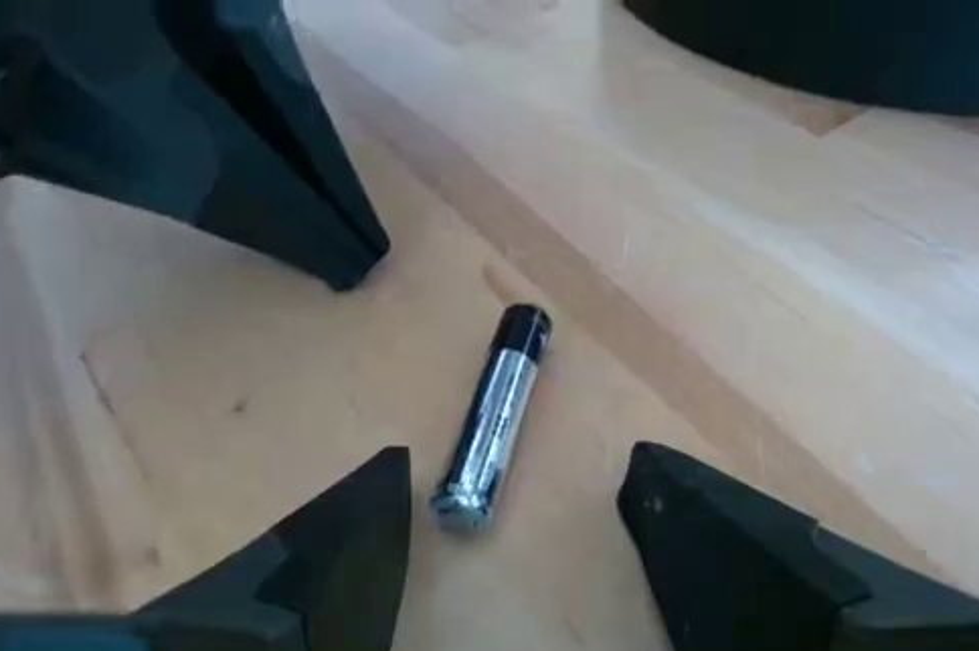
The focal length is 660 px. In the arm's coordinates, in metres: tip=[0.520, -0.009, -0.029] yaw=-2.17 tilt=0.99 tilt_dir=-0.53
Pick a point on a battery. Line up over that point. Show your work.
Battery: pixel (498, 417)
Going straight down, the gripper lands at: (535, 485)
Error right in the image ≈ -0.005 m
Error up in the image ≈ 0.010 m
Image right, in the arm's axes = (cos(yaw), sin(yaw)) = (cos(-2.17), sin(-2.17)) = (-0.564, -0.826)
Image up, in the arm's axes = (-sin(yaw), cos(yaw)) = (0.826, -0.564)
Move = error right × image right + error up × image up = -0.005 × (-0.564, -0.826) + 0.010 × (0.826, -0.564) = (0.011, -0.002) m
Goal = tip + move = (0.520, -0.009) + (0.011, -0.002) = (0.531, -0.011) m
Length of the move = √(0.011² + (-0.002)²) = 0.011 m
Lined up before moving (within 0.02 m)? 0.011 < 0.02, so yes
